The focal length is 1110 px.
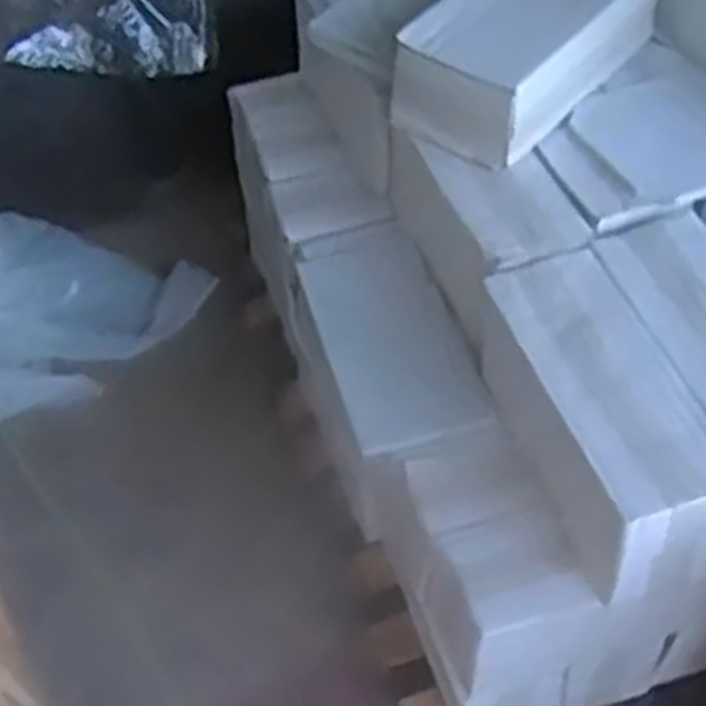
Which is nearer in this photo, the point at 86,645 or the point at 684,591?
the point at 684,591

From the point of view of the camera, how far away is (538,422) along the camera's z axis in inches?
49.57

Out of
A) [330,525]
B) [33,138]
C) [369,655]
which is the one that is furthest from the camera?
[33,138]

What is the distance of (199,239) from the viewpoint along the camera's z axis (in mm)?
2061

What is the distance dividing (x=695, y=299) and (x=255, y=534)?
751 mm

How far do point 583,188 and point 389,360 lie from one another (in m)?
0.298

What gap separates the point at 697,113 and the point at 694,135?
0.044m

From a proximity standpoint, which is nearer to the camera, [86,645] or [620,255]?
[620,255]

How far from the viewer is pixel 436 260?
1.449m

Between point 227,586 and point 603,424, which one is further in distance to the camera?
point 227,586

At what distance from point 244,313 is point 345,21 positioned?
53.4 centimetres

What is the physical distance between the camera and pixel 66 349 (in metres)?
1.921

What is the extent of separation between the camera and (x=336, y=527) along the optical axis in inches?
62.90

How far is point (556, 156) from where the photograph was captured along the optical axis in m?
1.307

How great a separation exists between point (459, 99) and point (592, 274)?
25.9cm

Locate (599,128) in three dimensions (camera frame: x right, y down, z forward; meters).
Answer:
(0.287, -0.263, 1.345)

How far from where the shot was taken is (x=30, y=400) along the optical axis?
175.8cm

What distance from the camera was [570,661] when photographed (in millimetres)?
1210

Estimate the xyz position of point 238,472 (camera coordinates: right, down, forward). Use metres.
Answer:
(-0.176, 0.183, 1.680)

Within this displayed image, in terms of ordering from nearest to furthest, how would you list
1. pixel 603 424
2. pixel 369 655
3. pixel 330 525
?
pixel 603 424 < pixel 369 655 < pixel 330 525

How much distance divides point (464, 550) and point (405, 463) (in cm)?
13.8

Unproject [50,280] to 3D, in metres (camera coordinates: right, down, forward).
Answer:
(-0.518, -0.124, 1.873)

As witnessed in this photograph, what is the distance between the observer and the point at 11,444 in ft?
5.604
